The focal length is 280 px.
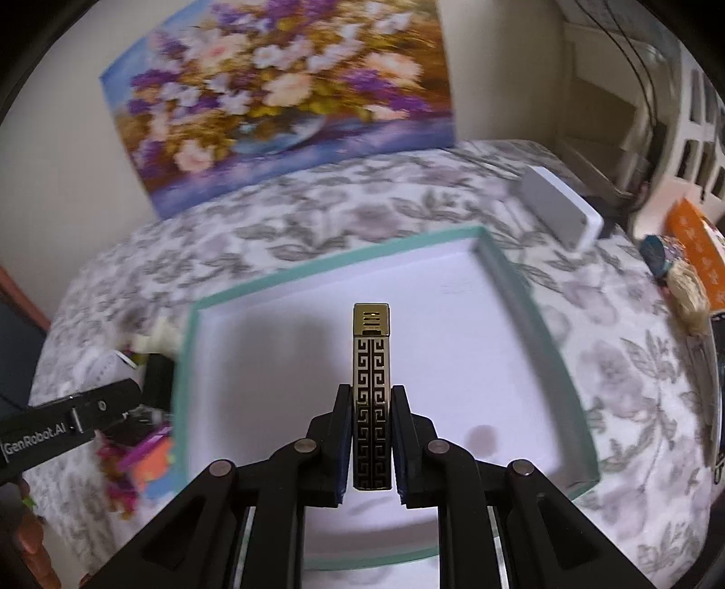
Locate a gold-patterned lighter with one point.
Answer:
(372,390)

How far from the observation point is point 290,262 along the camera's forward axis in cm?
28.4

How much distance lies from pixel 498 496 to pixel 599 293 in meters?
0.25

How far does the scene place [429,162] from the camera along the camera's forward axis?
353 millimetres

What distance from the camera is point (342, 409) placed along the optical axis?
9.9cm

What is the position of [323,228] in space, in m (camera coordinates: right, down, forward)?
(-0.050, -0.104, 0.305)

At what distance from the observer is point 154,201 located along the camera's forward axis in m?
0.40

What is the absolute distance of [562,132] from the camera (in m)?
0.36

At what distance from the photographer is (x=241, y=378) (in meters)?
0.22

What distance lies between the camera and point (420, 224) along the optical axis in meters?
0.28

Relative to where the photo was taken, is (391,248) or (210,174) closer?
(391,248)

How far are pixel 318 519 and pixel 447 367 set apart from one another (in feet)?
0.47

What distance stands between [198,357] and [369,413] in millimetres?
201

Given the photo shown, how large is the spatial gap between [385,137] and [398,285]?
11.00 inches

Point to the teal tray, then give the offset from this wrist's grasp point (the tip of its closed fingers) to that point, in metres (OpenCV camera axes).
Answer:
(509, 270), offset (0.115, -0.076, 0.076)

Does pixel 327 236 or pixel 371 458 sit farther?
pixel 327 236

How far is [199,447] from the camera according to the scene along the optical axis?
7.36 inches

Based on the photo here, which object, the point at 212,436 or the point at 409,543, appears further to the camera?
the point at 212,436

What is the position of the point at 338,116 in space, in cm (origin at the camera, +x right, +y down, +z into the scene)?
(-4.4, -30.4, 33.7)
